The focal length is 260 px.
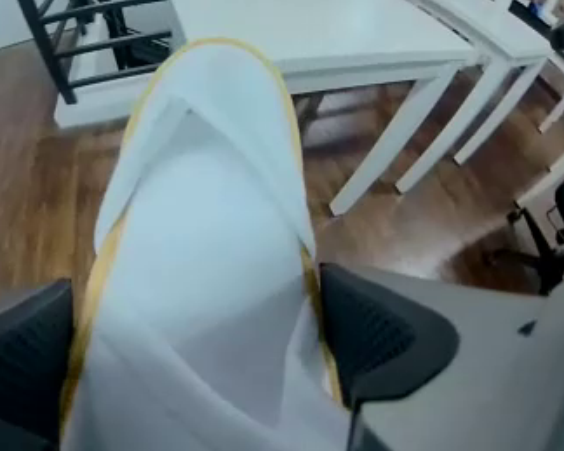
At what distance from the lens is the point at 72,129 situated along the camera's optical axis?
3.450 ft

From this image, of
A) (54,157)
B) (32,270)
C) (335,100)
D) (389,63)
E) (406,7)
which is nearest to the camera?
(389,63)

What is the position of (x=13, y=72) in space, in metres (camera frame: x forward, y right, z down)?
(1.082, -2.043, -1.092)

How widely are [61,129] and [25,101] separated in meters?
0.507

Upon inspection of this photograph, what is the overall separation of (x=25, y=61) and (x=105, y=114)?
1.273m

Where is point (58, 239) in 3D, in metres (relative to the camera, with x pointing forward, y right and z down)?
(0.847, -0.892, 0.116)

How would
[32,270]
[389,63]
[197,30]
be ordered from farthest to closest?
[32,270], [389,63], [197,30]

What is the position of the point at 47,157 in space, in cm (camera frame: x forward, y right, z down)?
(95.1, -116.6, -28.3)

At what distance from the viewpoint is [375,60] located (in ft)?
1.274

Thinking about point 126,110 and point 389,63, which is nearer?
point 389,63

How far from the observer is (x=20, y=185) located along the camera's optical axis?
857mm

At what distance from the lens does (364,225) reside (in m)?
1.212

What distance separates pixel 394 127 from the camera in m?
0.757

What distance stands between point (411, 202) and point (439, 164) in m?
0.393

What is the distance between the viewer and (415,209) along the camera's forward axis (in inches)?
51.69

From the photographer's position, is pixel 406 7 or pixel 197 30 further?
pixel 406 7

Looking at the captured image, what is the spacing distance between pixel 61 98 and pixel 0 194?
0.643 meters

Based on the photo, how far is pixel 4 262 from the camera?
2.399ft

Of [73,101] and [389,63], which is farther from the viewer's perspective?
[73,101]

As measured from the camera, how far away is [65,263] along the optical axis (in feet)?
2.708

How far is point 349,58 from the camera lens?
36.5cm

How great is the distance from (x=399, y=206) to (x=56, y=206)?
5.210ft

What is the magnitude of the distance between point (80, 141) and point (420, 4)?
1.680m
